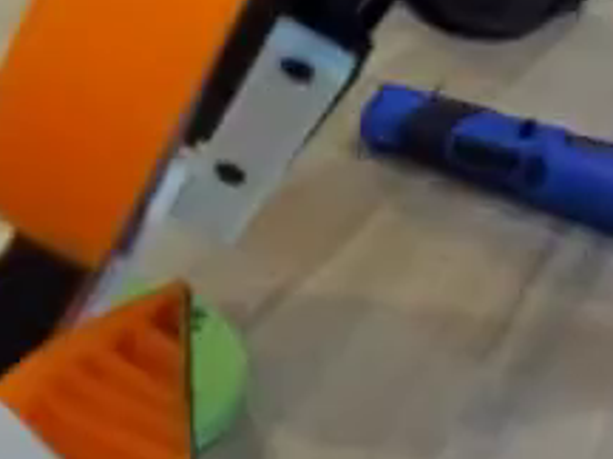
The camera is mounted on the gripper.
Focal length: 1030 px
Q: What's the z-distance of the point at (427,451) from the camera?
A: 41.4 cm.
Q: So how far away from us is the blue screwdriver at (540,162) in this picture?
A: 57.7 cm.
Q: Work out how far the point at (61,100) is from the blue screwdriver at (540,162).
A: 48.1 cm.
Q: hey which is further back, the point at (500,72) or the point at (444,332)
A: The point at (500,72).
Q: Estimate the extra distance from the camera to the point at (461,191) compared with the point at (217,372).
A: 20.7 cm.
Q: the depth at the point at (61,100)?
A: 12.1 cm.
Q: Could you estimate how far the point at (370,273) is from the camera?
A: 51.0 cm.
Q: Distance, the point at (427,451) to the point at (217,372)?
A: 9.1 cm.
